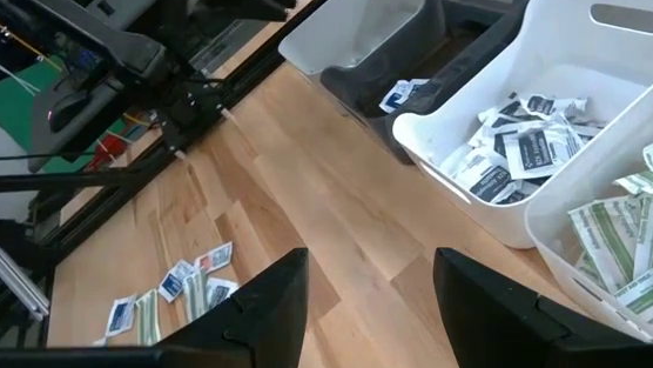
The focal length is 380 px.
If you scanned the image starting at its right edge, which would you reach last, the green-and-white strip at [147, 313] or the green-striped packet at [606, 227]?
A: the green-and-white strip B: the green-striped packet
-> A
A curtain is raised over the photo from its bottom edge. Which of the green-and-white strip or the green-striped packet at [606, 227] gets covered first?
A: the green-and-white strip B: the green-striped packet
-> A
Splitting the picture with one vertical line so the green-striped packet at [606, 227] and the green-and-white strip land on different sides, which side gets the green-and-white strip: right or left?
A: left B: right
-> A
